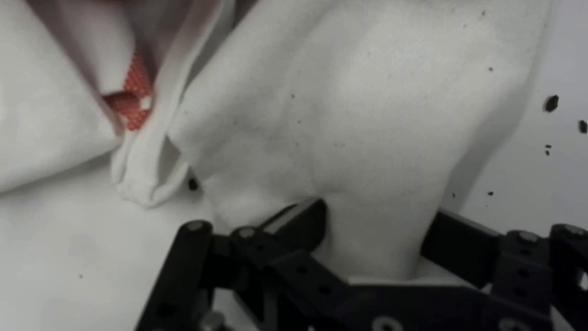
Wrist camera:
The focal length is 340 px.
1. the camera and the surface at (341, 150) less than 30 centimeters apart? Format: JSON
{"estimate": true}
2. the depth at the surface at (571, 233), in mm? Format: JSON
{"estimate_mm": 120}
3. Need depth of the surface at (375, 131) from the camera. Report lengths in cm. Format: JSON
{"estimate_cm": 12.9}
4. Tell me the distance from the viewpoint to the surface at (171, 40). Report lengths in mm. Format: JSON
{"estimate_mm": 136}
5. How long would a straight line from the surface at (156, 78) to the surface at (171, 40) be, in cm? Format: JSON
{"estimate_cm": 1.7}
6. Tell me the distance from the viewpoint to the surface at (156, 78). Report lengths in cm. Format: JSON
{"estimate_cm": 13.5}
